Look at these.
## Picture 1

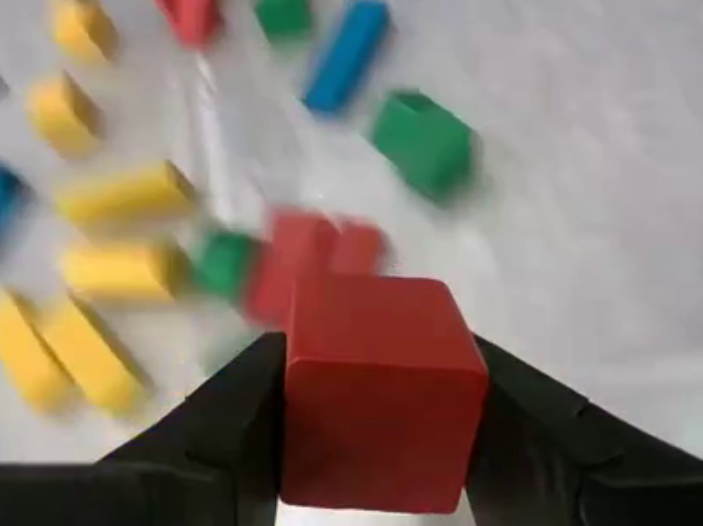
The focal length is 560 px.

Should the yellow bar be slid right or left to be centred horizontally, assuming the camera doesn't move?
right
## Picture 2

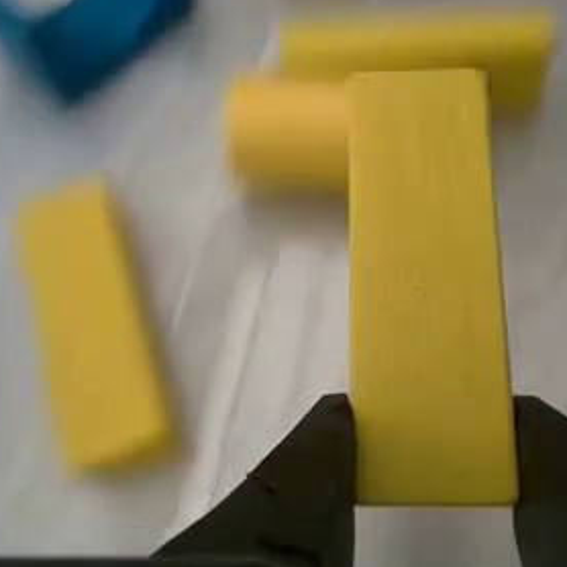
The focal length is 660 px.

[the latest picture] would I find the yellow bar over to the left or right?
right
